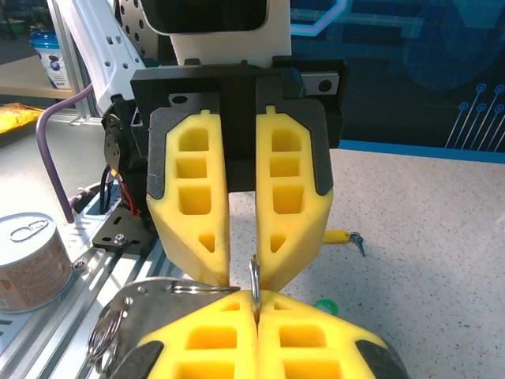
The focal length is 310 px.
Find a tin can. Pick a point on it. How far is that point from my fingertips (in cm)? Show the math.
Where the fingertips would meet: pixel (258, 307), depth ≈ 9.3 cm
Tin can: pixel (35, 264), depth ≈ 27.2 cm
Forward = object depth − fingertip depth = 27.2 − 9.3 = 17.9 cm
Right of the fingertips ≈ -19.5 cm
Down from the fingertips ≈ 3.0 cm
Total distance = √(forward² + right² + down²) = √(17.9² + (-19.5)² + 3.0²) = 26.6 cm
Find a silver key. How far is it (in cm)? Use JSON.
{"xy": [357, 238], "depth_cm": 40.5}
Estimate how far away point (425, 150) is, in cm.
68.6
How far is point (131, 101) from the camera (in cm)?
34.4
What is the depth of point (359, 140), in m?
0.705
